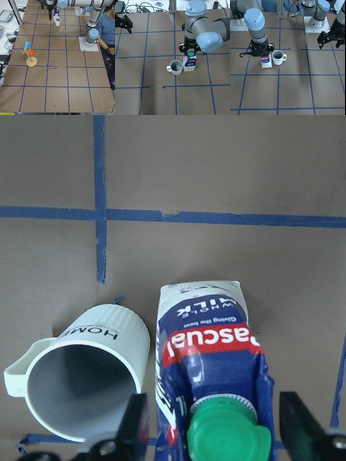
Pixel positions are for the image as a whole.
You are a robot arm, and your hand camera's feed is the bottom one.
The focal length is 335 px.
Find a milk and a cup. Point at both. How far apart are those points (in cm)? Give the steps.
Milk: at (205, 323), depth ≈ 16.9 cm
Cup: at (92, 367), depth ≈ 33.2 cm
Difference in the image plane ≈ 12.0 cm
Depth difference = 33.2 - 16.9 = 16.3 cm
Distance = √(difference in the image plane² + depth difference²) = √(12.0² + 16.3²) = 20.2 cm
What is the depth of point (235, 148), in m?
0.287
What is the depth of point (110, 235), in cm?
30.6
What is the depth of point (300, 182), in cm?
29.4
